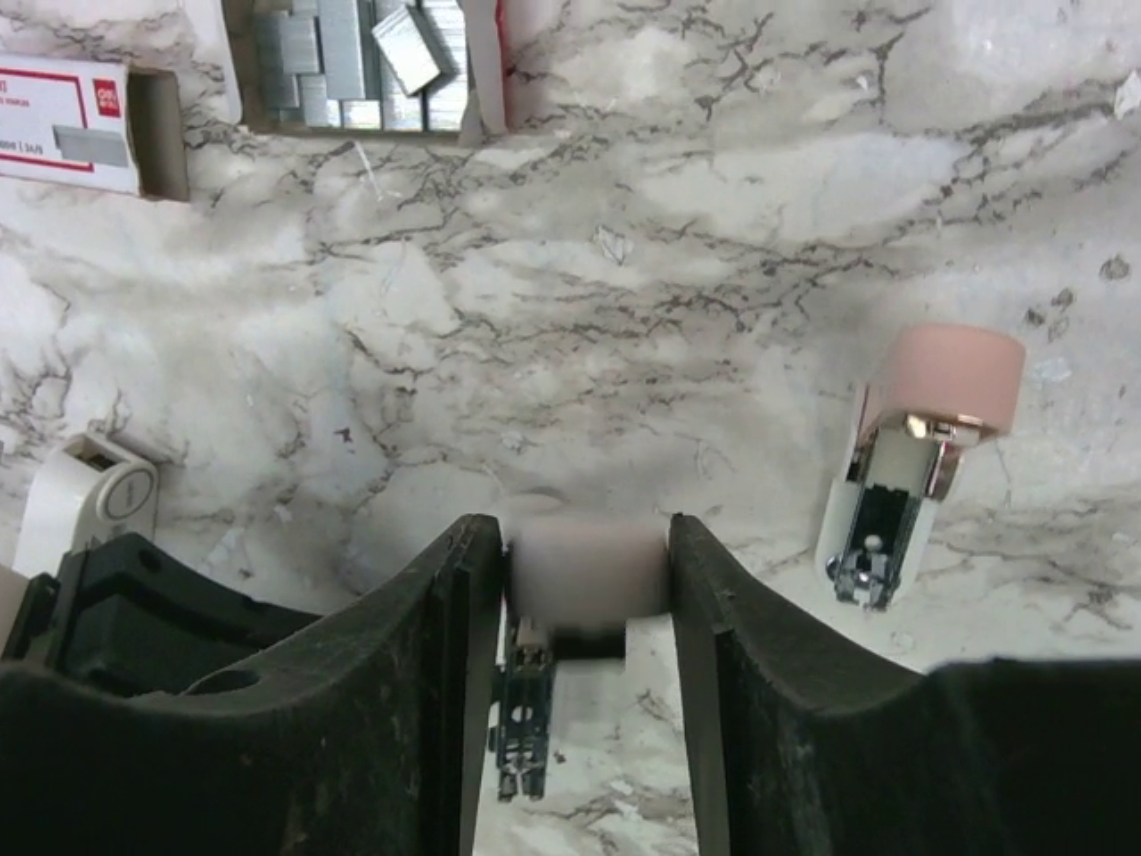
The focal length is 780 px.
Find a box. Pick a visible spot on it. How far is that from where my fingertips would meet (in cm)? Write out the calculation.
Where the fingertips would meet: at (583, 531), depth ≈ 14.9 cm
Box: at (68, 120), depth ≈ 23.0 cm
Ahead = object depth − fingertip depth = 23.0 − 14.9 = 8.1 cm
Right of the fingertips ≈ -15.8 cm
Down from the fingertips ≈ -11.3 cm
Distance = √(ahead² + right² + down²) = √(8.1² + (-15.8)² + (-11.3)²) = 21.0 cm
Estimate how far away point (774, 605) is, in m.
0.097
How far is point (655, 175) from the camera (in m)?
0.200
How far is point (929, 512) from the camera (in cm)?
20.2
